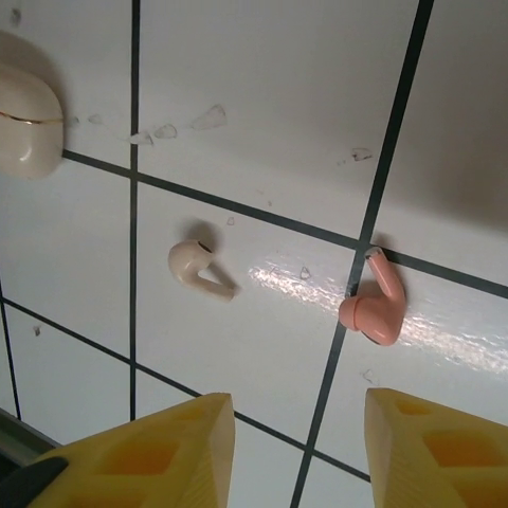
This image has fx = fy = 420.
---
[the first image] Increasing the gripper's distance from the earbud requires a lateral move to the left.
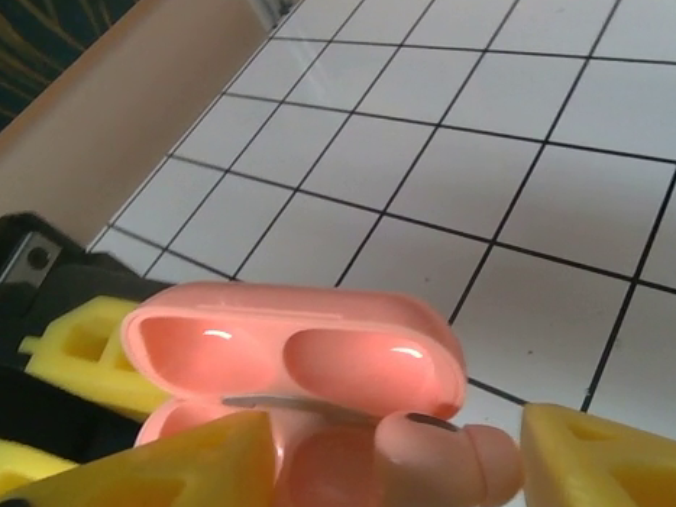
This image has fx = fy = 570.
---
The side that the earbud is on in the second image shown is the right.
